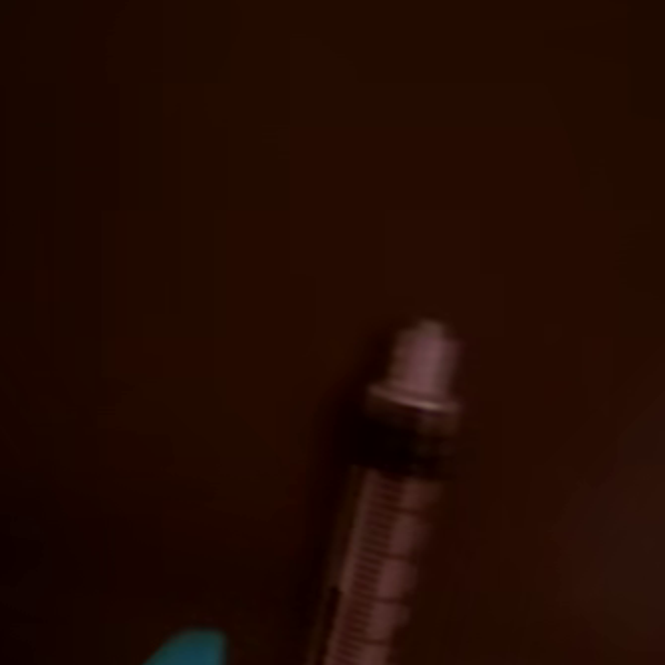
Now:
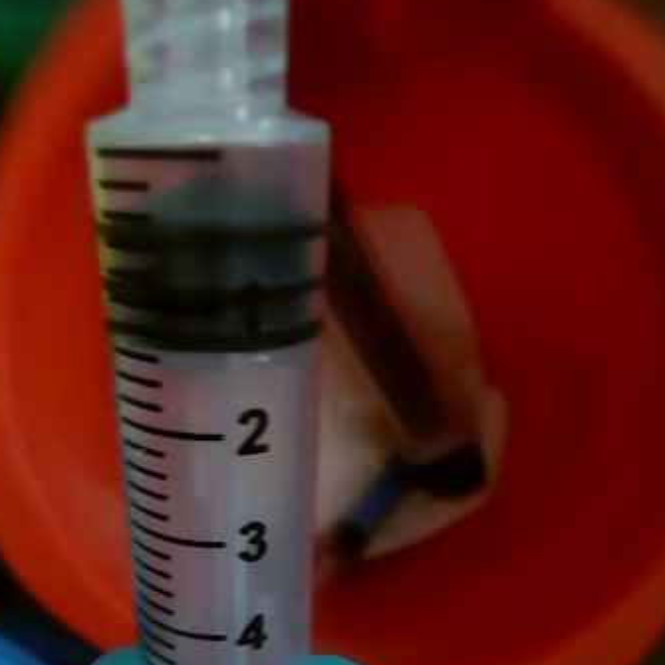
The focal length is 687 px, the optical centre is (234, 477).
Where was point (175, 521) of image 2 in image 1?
moved
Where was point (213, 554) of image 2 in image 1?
moved
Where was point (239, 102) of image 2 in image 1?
moved
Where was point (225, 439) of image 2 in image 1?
moved
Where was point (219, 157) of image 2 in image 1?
moved
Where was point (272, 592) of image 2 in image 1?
moved
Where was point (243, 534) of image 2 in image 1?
moved
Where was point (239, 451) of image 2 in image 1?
moved
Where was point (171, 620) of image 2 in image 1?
on the gripper
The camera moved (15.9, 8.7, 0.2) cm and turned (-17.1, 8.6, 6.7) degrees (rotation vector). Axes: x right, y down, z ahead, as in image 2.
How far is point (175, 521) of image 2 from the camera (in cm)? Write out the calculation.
Match in image 1: it moved, so can't triangulate
Estimated depth ≈ 8.8 cm
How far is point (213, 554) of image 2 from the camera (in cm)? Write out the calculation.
Match in image 1: it moved, so can't triangulate
Estimated depth ≈ 8.8 cm
